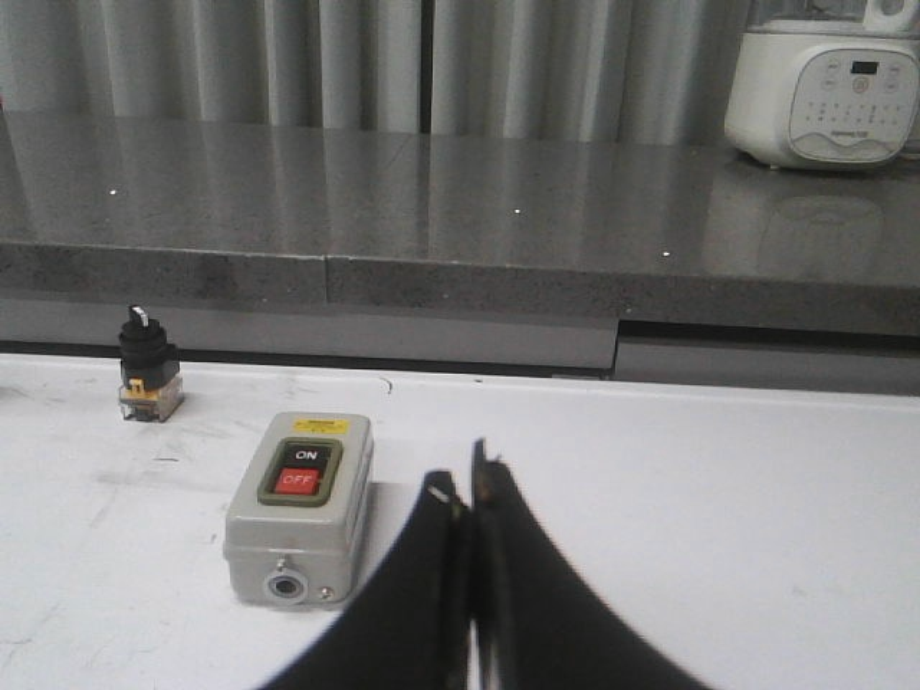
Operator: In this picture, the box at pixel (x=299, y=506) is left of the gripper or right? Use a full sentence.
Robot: To line up with the box at pixel (x=299, y=506), the gripper must shift left.
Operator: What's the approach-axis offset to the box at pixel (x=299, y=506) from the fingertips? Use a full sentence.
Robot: To be level with the box at pixel (x=299, y=506), the gripper must still advance 177 millimeters.
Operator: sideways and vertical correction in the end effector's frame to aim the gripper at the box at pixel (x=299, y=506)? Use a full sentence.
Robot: The in-plane displacement from the gripper axis to the box at pixel (x=299, y=506) amounts to 76 millimeters left and 119 millimeters down.
